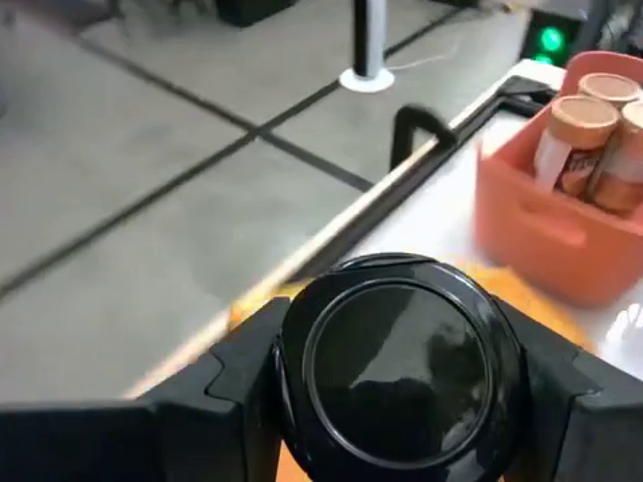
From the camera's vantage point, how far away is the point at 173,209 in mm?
1800

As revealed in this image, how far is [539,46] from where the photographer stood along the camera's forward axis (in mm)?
1864

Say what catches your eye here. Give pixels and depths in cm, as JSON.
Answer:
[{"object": "black-lidded jar", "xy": [394, 360], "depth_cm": 7.5}]

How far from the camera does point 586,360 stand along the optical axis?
0.229 feet

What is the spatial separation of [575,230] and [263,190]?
1586 millimetres

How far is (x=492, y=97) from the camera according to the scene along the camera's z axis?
619mm

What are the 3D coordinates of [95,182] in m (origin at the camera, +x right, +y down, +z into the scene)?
(-1.000, -0.259, 1.965)

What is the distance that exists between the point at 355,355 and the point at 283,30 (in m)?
3.260

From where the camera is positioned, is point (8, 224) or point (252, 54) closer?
point (8, 224)

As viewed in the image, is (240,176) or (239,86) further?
(239,86)

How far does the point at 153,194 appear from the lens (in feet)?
6.158

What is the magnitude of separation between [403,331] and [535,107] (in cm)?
62.1

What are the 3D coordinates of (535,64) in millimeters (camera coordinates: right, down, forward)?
(358, -296, 710)

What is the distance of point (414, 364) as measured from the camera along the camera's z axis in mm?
74

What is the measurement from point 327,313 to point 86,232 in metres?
1.915

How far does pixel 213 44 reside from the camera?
288.0cm

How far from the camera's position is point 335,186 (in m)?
1.825

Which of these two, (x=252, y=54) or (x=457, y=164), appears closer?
(x=457, y=164)
